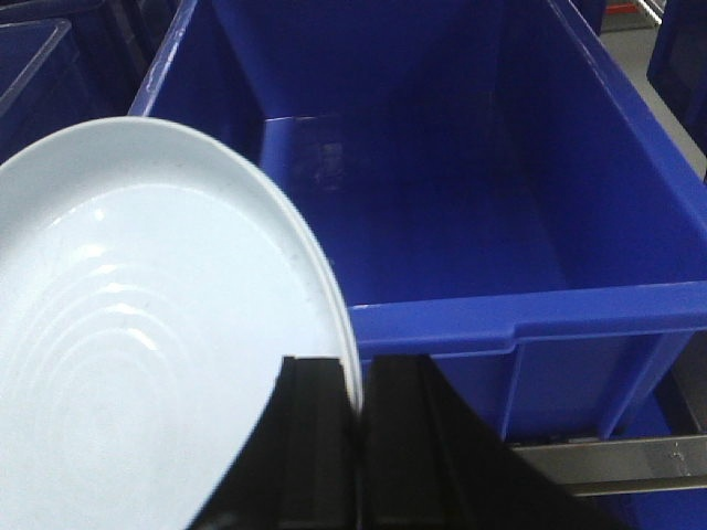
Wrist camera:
> How far off is the plate at (144, 331) from whoever took this picture?
In camera coordinates, the plate at (144, 331) has a depth of 15.5 cm.
> Give the pixel coordinates of a deep blue bin.
(465, 199)
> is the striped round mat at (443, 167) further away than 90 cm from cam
The camera can't see the striped round mat from here.
